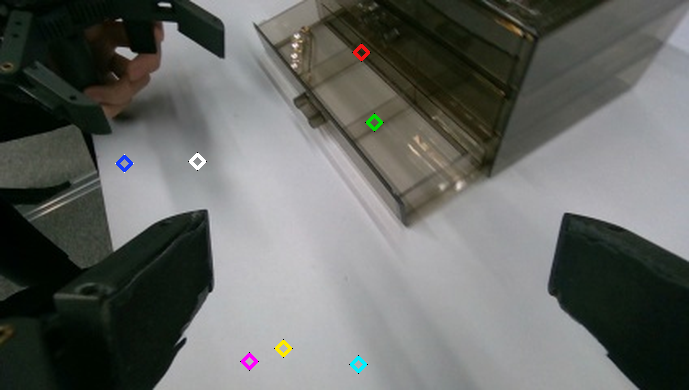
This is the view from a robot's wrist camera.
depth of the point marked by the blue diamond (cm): 29.4
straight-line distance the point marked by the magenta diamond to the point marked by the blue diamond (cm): 20.3
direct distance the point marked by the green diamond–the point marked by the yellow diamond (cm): 16.6
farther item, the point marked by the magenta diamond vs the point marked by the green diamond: point marked by the green diamond
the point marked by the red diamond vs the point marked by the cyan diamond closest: point marked by the cyan diamond
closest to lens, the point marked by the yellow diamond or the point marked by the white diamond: point marked by the yellow diamond
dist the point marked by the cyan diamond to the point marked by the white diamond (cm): 19.5
